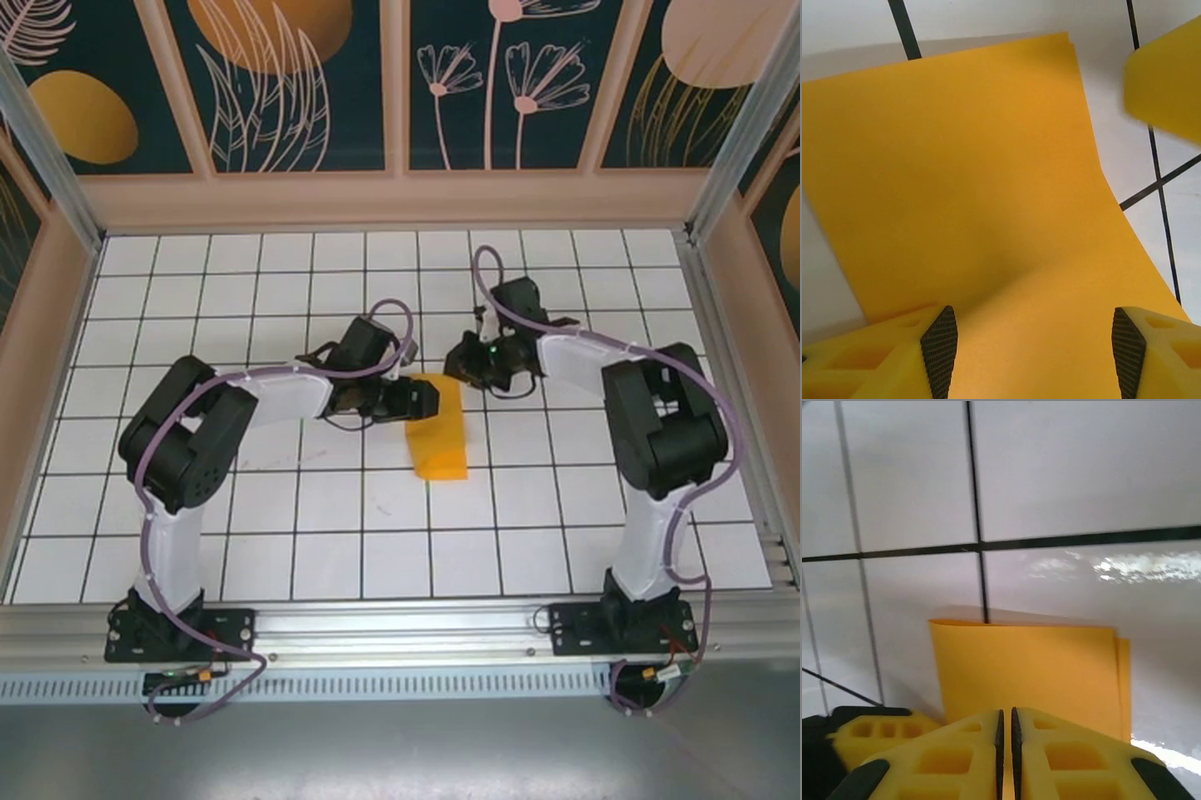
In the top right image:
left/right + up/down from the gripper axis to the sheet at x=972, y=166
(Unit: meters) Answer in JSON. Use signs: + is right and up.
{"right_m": -0.018, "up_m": 0.038}
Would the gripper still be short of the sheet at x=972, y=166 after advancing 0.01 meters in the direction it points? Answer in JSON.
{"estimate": true}
